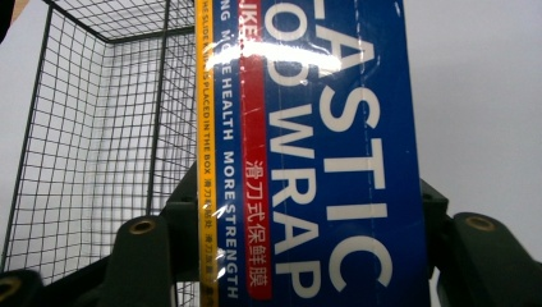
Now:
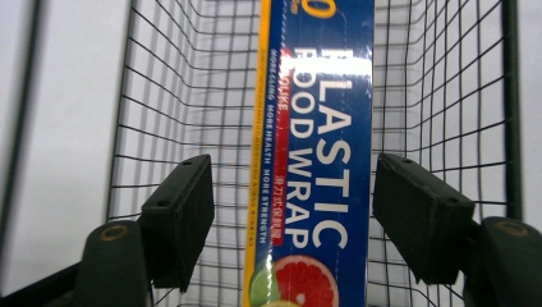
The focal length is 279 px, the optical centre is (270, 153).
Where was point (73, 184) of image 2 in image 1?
[28, 200]
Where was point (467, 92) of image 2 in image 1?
hidden
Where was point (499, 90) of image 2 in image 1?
hidden
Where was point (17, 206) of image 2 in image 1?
out of view
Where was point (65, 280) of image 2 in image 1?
on the gripper
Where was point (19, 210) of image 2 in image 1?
out of view
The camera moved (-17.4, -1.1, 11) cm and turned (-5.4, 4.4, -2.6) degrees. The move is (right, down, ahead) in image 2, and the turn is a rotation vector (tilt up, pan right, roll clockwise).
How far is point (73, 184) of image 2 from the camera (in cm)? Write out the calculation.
Same point in image 1: (28, 200)
Lens distortion: small
Corrected for the turn = (28, 200) rotated by (5.4, -4.4, 2.6) degrees = (-11, 164)
Shift in x = -11 - 73 = -84 px
Pixels from centre = -11 - 270 = -281 px
Depth = (focal length * move right - pixels from centre * move ahead) / shift = (279 * (-17.4) - (-281) * 11) / (-84) = (-4854.6 - (-3091)) / (-84) = -1763.6 / (-84) = 21.0 cm
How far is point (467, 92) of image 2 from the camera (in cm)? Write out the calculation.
Same point in image 1: hidden, so can't triangulate
Depth: about 16.3 cm
